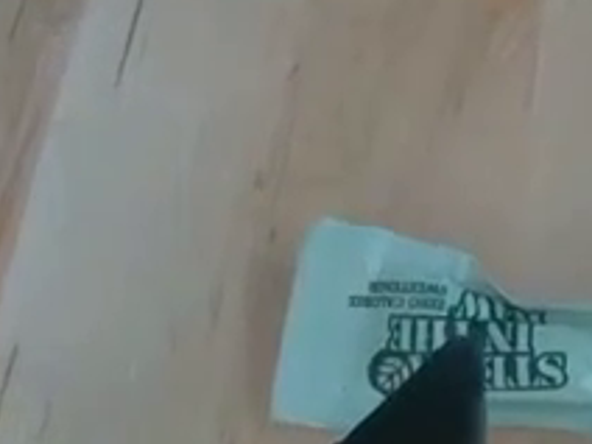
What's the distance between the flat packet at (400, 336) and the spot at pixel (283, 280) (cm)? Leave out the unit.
2.5
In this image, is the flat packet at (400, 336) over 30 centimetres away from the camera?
no
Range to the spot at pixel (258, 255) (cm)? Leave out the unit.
16.7
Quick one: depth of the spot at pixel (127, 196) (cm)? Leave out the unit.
17.5
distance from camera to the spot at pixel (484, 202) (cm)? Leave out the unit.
16.2
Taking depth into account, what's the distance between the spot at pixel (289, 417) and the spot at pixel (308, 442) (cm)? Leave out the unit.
0.5
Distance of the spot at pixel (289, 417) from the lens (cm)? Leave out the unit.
15.4
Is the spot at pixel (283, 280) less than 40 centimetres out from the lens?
yes
